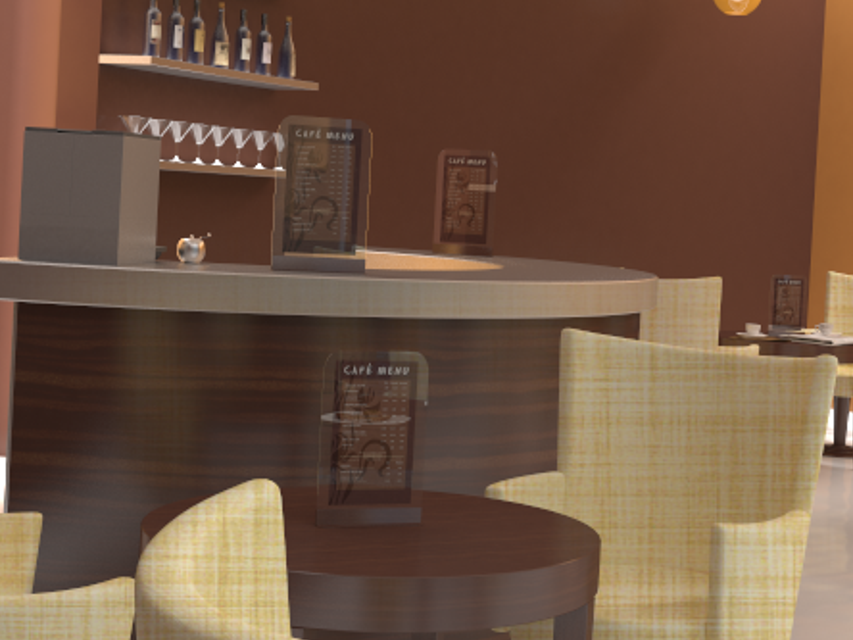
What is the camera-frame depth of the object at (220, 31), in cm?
760.4
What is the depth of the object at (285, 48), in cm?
804.2
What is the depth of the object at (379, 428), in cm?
327.8
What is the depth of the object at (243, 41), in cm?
774.5
